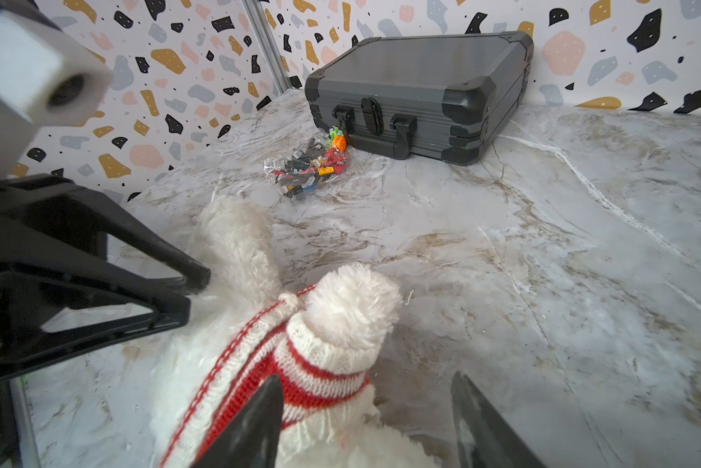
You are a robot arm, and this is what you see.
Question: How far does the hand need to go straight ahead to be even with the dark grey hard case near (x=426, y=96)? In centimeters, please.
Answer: 32.4 cm

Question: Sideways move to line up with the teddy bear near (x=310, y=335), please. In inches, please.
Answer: 1.0 in left

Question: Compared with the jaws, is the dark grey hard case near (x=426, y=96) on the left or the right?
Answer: Right

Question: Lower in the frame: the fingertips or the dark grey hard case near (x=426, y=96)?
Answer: The fingertips

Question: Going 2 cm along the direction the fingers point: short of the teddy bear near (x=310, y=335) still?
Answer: Yes

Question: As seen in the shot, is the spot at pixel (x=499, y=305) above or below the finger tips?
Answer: Above

